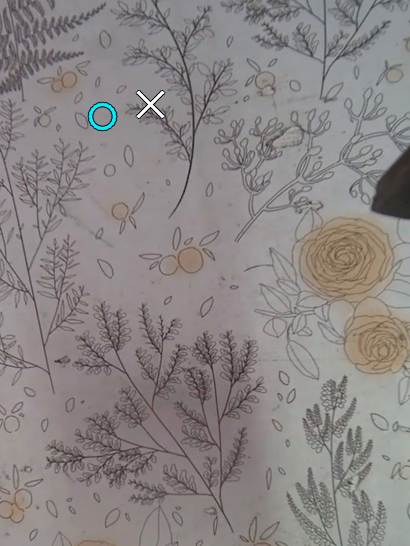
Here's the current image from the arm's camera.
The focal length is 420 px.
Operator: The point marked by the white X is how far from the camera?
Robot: 24.9 cm.
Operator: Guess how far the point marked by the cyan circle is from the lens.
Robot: 24.9 cm.
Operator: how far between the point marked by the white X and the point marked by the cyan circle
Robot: 2.4 cm.
